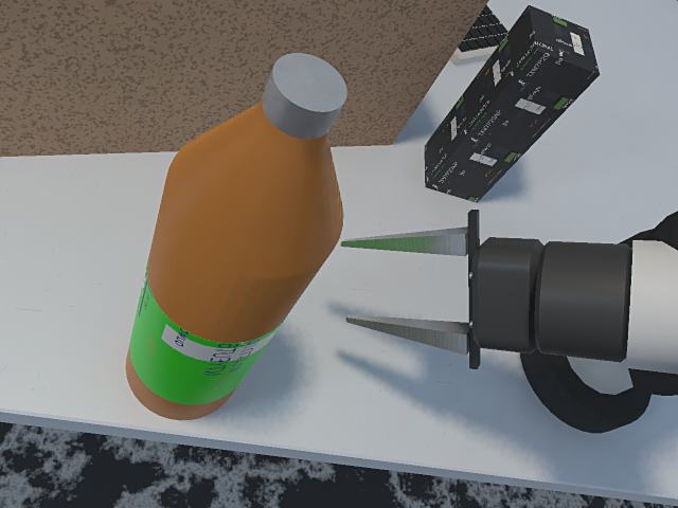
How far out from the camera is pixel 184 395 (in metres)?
0.41

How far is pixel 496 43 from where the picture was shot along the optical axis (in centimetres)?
84.4

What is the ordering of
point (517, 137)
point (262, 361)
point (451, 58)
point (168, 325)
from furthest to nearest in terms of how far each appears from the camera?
point (451, 58) > point (517, 137) > point (262, 361) > point (168, 325)

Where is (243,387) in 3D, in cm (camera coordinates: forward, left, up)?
(48.9, 7.7, -10.7)

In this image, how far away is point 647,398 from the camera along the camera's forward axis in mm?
592

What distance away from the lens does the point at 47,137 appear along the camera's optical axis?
0.51 meters

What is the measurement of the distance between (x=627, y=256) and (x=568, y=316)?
0.05 metres

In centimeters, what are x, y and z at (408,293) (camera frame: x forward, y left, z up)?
(59.5, -6.7, -3.9)

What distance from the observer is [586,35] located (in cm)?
55.9

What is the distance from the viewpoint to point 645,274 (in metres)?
0.34

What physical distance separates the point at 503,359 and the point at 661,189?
419mm

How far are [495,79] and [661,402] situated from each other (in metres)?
0.38

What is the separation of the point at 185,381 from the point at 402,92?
0.37 meters

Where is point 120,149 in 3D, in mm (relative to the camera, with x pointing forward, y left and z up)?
(553, 197, 94)

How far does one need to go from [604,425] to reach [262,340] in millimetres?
376

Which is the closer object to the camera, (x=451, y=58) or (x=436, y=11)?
(x=436, y=11)

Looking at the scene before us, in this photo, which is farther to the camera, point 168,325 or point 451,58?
point 451,58

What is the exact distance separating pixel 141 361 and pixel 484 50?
2.102 feet

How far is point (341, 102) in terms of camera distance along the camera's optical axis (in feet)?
0.77

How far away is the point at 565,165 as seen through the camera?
0.79 meters

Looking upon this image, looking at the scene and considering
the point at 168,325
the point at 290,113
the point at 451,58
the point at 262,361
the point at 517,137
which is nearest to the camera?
the point at 290,113

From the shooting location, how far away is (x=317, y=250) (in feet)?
0.93

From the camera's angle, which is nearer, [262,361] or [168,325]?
[168,325]
